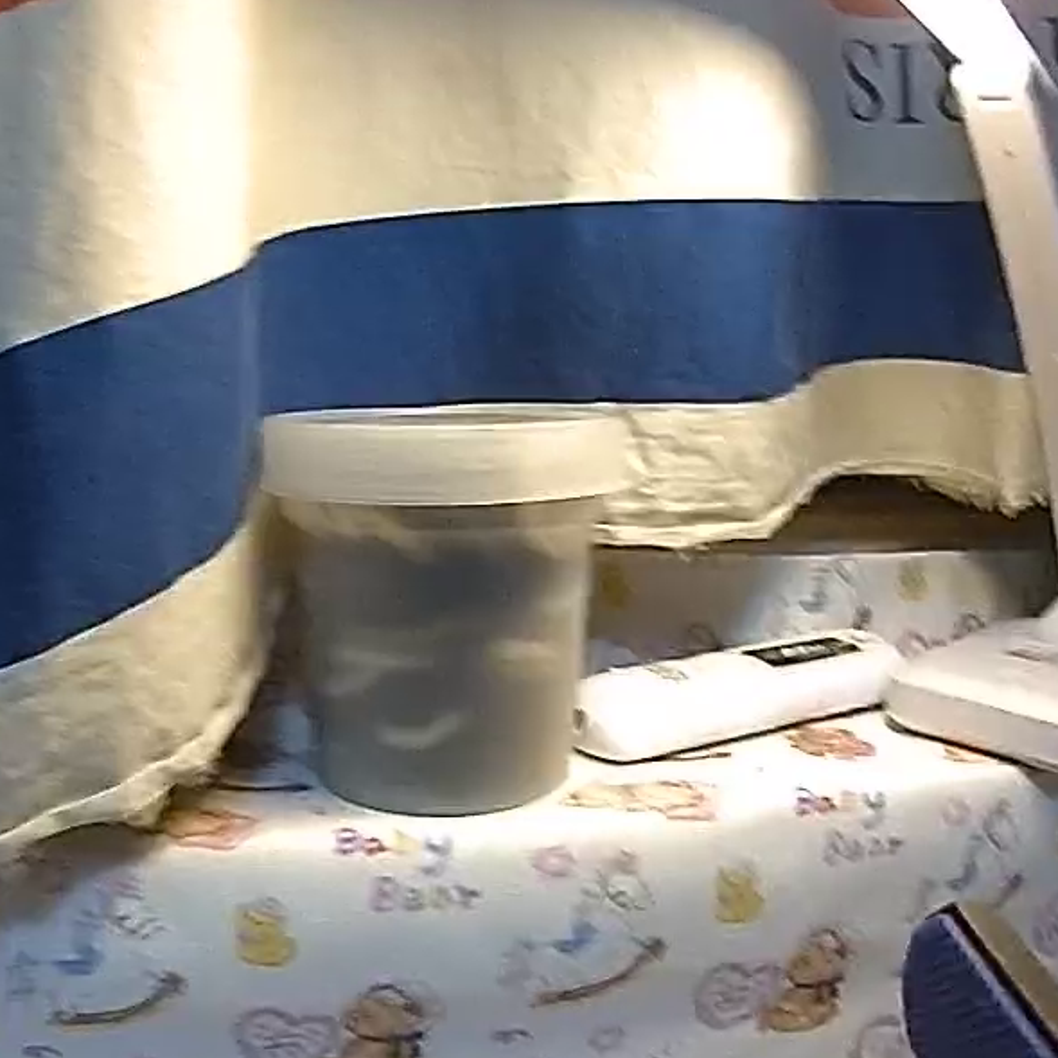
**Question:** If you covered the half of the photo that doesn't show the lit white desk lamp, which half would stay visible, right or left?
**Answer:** Right.

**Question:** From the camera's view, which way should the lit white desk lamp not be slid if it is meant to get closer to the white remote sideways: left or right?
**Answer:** Right.

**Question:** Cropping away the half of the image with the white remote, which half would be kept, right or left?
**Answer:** Left.

